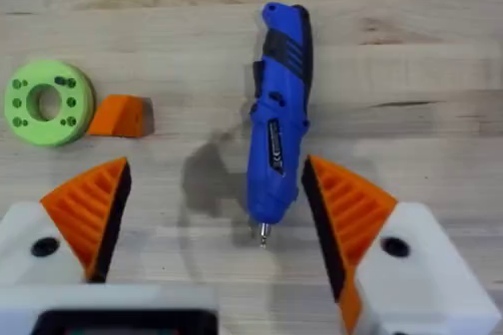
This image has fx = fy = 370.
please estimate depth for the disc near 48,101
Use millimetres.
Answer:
Depth: 386 mm.
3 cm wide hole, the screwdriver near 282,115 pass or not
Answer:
no
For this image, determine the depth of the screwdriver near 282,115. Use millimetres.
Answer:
I'd say 327 mm.
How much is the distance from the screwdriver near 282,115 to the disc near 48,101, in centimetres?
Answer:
I get 24.3 cm.
